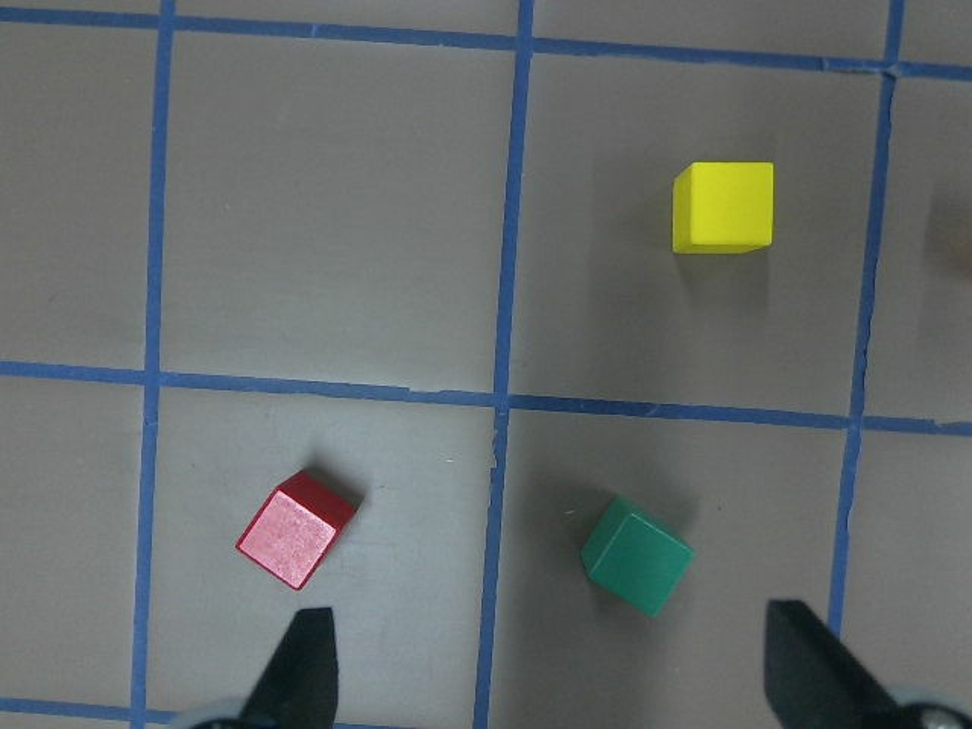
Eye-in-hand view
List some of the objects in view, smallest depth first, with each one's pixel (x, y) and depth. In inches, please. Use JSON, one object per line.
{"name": "yellow cube", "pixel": [717, 207], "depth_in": 16.7}
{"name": "red cube", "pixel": [299, 521], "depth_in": 17.1}
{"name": "green cube", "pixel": [629, 553], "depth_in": 17.1}

